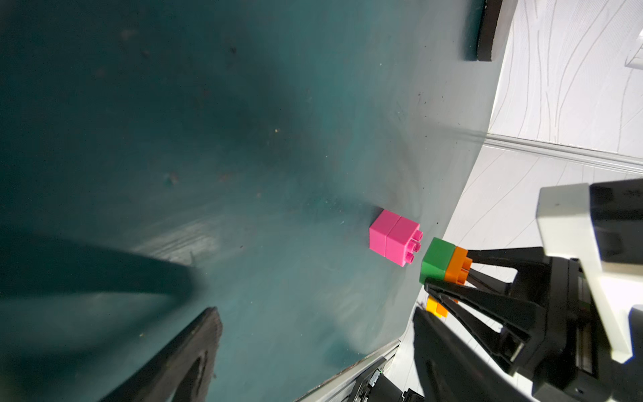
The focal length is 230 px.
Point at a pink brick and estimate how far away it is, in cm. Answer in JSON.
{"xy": [387, 219], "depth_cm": 21.9}
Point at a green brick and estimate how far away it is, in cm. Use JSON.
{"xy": [440, 250], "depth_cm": 20.3}
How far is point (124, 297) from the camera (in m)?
0.08
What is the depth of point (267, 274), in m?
0.13
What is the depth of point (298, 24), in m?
0.09
